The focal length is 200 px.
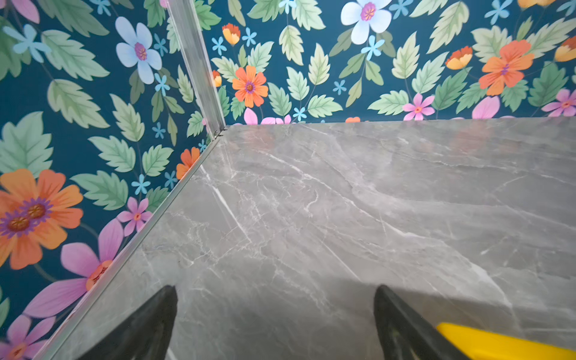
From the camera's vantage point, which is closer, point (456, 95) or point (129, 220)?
point (129, 220)

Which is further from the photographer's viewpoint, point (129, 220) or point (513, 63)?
point (513, 63)

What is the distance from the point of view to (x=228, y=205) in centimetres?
29.7

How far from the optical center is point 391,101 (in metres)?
0.427

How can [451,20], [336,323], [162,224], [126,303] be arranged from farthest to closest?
[451,20], [162,224], [126,303], [336,323]

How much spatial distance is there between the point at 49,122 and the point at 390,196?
0.416 meters

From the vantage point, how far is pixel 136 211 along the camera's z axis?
319 mm

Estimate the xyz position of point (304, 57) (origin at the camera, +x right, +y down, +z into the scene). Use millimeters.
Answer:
(51, -237, 413)

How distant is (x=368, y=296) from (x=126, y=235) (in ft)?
1.100

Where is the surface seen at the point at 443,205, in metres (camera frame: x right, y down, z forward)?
(0.203, 0.029, 0.249)

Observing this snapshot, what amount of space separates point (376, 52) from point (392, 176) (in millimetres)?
241

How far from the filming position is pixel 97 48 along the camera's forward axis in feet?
0.874

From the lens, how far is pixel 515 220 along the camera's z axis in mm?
223

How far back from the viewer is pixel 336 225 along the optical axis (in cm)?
24.7

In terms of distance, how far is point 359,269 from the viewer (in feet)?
0.666

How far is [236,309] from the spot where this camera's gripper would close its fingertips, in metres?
0.120

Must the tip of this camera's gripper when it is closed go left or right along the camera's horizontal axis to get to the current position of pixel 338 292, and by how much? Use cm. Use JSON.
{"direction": "right", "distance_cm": 5.6}

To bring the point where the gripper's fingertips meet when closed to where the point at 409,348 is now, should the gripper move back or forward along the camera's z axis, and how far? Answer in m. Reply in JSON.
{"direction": "back", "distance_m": 0.032}

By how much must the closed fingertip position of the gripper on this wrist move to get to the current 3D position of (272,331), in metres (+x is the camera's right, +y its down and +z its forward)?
(-0.006, 0.070, 0.079)

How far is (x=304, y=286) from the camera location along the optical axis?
0.197 m

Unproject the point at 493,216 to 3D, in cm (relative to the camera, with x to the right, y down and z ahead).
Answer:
(24.6, 3.8, 23.1)

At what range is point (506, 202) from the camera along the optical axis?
0.243 m

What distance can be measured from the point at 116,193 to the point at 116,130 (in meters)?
0.087

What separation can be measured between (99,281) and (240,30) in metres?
0.453

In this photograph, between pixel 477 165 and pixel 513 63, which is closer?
pixel 477 165

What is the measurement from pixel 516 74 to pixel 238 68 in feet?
1.746

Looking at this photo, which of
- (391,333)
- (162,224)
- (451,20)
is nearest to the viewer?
(391,333)
